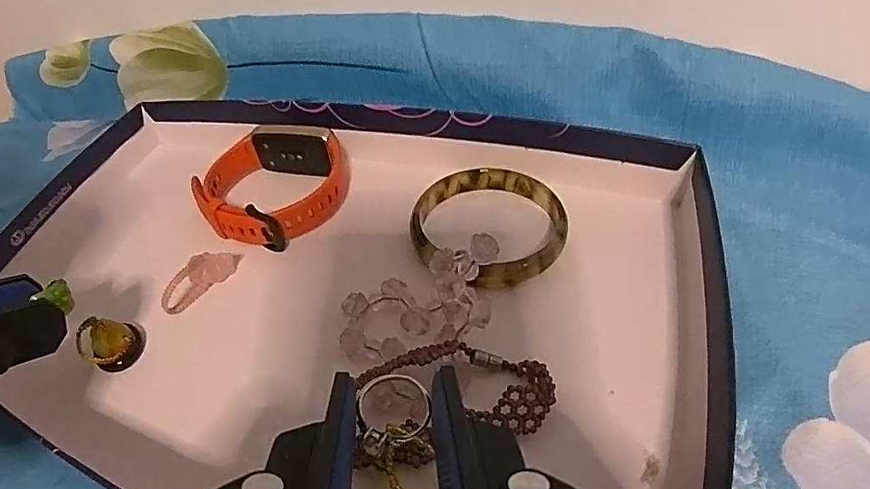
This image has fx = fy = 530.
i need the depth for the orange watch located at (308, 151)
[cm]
The orange watch located at (308, 151) sits about 23.6 centimetres away.
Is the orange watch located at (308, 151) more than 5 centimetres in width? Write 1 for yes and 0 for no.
1
